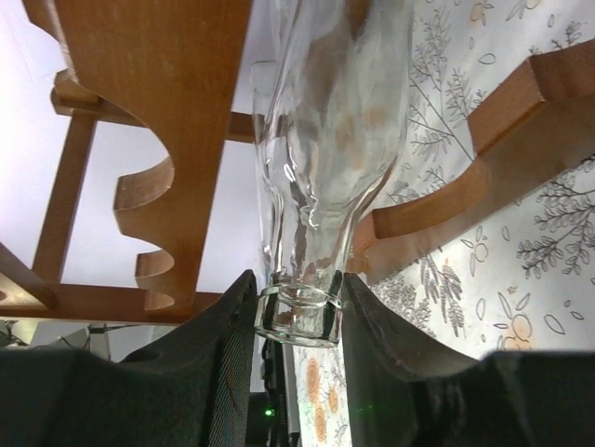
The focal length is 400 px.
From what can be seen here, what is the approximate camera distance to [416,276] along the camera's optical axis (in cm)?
22.3

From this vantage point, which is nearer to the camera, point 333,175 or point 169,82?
point 169,82

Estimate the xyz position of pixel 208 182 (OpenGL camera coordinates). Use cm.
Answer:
(-3.0, 1.4, -13.6)

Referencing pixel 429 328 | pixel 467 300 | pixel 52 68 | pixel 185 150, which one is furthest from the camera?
pixel 52 68

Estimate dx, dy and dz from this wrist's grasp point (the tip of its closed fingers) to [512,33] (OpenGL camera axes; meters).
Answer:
(0.090, 0.101, -0.020)

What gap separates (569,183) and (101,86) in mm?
145

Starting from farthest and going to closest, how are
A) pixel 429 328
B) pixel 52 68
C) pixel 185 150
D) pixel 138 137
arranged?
pixel 138 137
pixel 52 68
pixel 429 328
pixel 185 150

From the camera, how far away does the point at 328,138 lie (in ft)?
0.425

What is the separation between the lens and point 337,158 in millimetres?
132

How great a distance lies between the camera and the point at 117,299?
1.127ft

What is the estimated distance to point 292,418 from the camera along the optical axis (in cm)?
43.2

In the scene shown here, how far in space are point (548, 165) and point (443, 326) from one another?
0.096m

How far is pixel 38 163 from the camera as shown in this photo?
543 mm

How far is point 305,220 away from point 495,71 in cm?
11.6

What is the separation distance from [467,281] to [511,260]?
2.8 cm

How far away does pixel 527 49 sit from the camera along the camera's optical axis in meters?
0.159

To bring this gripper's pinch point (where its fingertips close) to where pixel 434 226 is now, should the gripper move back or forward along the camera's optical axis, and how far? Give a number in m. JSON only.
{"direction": "forward", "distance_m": 0.025}

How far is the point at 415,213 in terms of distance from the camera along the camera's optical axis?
17.9cm

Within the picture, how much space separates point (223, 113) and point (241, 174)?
1.603ft

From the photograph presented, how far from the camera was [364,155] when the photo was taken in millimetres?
133

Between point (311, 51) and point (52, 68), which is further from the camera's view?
point (52, 68)

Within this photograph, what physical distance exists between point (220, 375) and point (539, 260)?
12.3cm

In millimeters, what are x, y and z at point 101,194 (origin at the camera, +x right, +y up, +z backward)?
(-288, 43, -594)

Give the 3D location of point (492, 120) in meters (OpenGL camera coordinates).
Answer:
(0.056, 0.030, -0.115)

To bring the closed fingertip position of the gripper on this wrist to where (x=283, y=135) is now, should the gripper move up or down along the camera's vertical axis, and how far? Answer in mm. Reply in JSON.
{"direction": "up", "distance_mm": 48}

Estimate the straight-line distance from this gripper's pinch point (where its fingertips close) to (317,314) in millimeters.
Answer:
22
